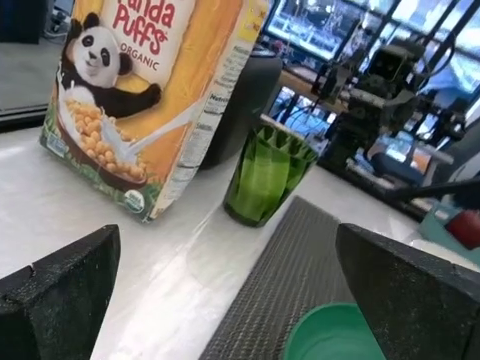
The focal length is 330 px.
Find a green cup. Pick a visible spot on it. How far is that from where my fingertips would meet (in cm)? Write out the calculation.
Where the fingertips would meet: pixel (230, 239), depth ≈ 11.0 cm
Green cup: pixel (278, 159), depth ≈ 37.0 cm
Forward = object depth - fingertip depth = 37.0 - 11.0 = 26.0 cm
Right of the fingertips ≈ 7.9 cm
Down from the fingertips ≈ -4.6 cm
Total distance = sqrt(forward^2 + right^2 + down^2) = sqrt(26.0^2 + 7.9^2 + (-4.6)^2) = 27.6 cm
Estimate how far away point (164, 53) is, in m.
0.285
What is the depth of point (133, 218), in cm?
35.4
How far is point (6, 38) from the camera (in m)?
2.731
